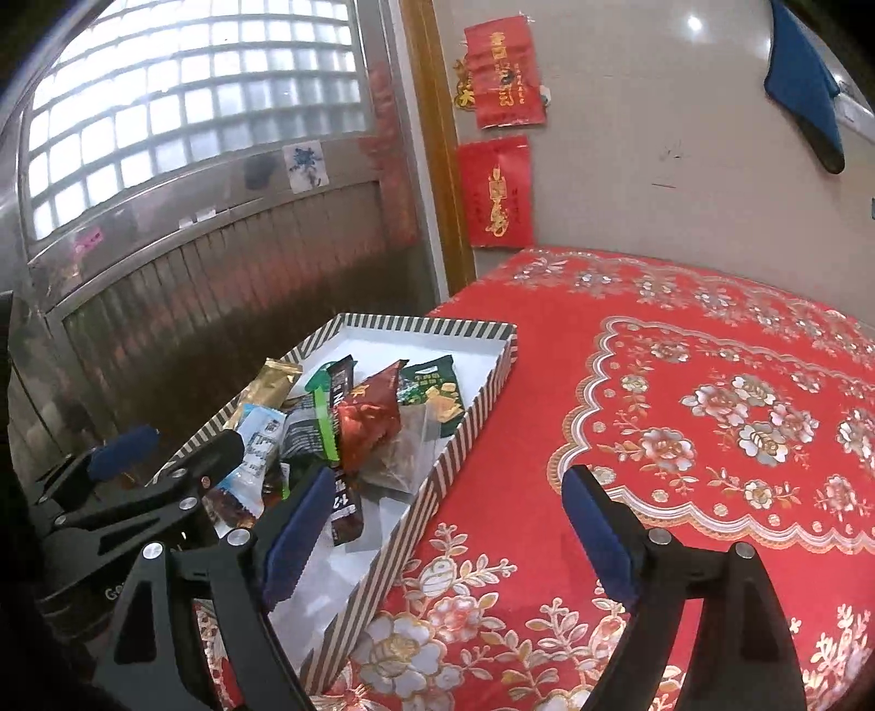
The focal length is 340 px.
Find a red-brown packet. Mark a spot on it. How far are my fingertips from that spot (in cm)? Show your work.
Where the fingertips would meet: pixel (449, 469), depth: about 12.9 cm
Red-brown packet: pixel (369, 418), depth: about 19.1 cm
Ahead = object depth - fingertip depth = 19.1 - 12.9 = 6.2 cm
Right of the fingertips: about -4.6 cm
Down from the fingertips: about -1.2 cm
Distance = sqrt(ahead^2 + right^2 + down^2) = sqrt(6.2^2 + (-4.6)^2 + (-1.2)^2) = 7.8 cm
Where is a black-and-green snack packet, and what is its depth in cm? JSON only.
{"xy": [432, 381], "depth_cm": 29.9}
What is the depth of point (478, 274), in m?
0.835
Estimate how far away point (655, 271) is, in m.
0.501
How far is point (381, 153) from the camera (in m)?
0.554
